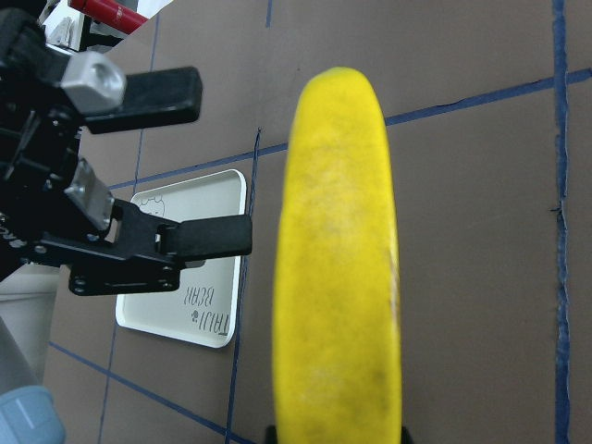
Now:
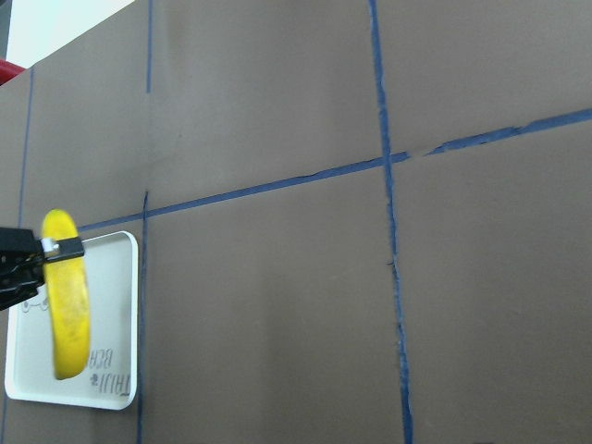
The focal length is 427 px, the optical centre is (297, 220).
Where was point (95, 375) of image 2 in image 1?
[196, 311]
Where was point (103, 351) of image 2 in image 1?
[205, 289]
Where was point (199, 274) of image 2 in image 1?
hidden
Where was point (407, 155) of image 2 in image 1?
[589, 74]
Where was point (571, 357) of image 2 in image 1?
out of view
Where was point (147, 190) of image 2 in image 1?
[260, 128]
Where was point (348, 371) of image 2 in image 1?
[482, 336]
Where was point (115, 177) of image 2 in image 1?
[228, 115]
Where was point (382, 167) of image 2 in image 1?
[553, 90]
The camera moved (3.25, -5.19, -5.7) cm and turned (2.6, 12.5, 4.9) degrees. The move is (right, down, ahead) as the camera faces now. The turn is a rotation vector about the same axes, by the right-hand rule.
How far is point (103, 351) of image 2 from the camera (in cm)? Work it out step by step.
In image 1: (205, 289)
Lens distortion: small
Corrected for the turn = (205, 289) rotated by (-2.6, -12.5, -4.9) degrees = (108, 328)
Parallax in y = 328 - 351 = -23 px
Pixels from centre = 328 - 220 = 108 px
Depth = (focal length × move down - pixels from centre × move ahead) / parallax = (427 × (-5.19) - 108 × (-5.7)) / (-23) = (-2216.13 - (-615.6)) / (-23) = -1600.53 / (-23) = 69.6 cm
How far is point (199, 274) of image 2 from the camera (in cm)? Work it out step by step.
In image 1: hidden, so can't triangulate
Estimated depth ≈ 59.5 cm
